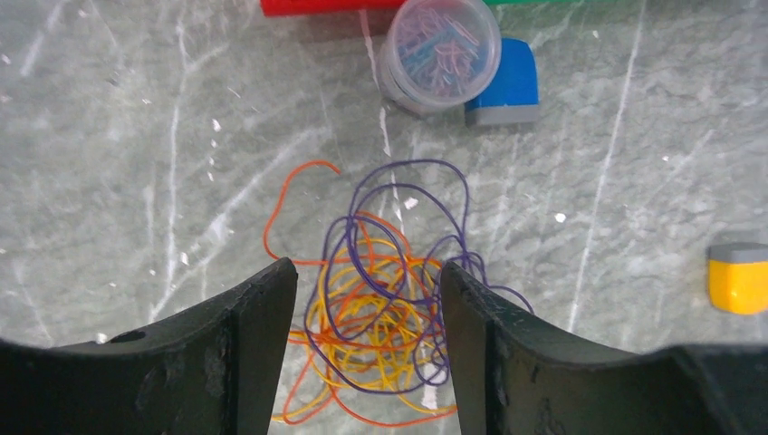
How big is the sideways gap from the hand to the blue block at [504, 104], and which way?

right by 8.0 cm

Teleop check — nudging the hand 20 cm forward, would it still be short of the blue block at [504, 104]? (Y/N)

N

